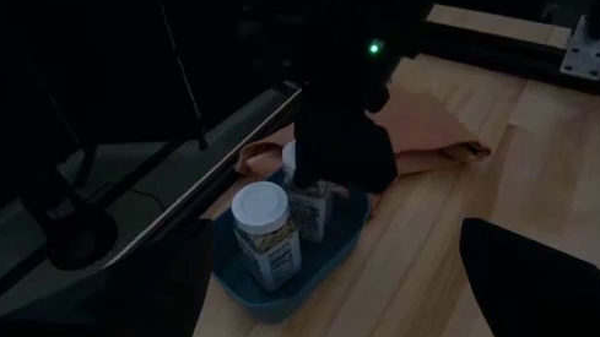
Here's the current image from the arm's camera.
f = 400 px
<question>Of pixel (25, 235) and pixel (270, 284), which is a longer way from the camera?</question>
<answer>pixel (25, 235)</answer>
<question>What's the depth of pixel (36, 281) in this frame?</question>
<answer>~1.40 m</answer>
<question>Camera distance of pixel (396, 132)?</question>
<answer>~0.48 m</answer>
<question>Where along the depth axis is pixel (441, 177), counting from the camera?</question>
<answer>~0.46 m</answer>
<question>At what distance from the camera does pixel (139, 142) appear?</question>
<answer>~1.91 m</answer>
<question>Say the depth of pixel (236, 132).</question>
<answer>~1.91 m</answer>
